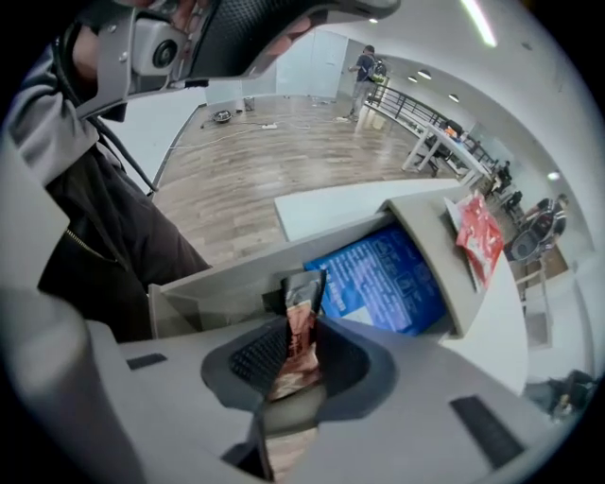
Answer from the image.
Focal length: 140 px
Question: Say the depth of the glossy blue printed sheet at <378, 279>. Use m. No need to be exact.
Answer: 0.11 m

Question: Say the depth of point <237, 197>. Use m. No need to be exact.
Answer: 1.12 m

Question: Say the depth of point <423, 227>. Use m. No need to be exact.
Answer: 0.09 m

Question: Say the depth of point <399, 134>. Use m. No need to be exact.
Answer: 2.47 m

